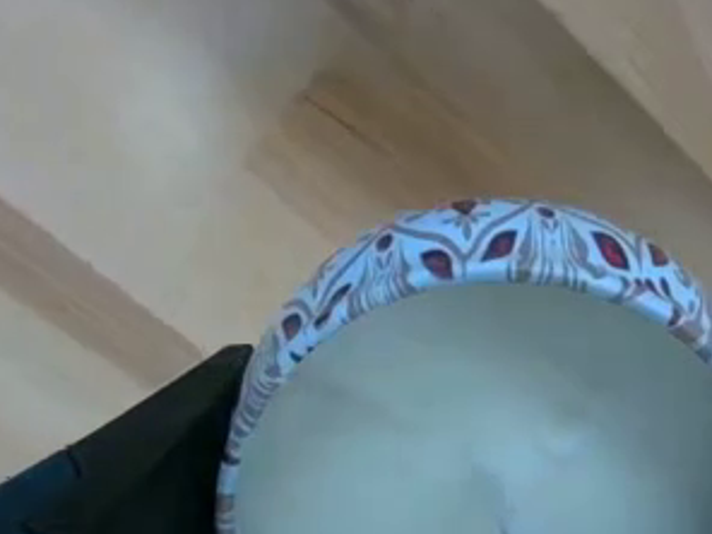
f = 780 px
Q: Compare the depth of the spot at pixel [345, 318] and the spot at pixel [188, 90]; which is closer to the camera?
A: spot at pixel [345, 318]
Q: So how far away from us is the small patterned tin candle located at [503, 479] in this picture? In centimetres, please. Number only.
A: 9.0
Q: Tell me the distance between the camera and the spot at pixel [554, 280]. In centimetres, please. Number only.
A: 7.1
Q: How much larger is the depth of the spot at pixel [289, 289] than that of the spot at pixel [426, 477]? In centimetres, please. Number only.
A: 11.3
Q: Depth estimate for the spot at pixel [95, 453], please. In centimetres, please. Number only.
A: 7.7
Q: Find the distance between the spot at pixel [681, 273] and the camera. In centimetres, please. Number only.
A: 7.7
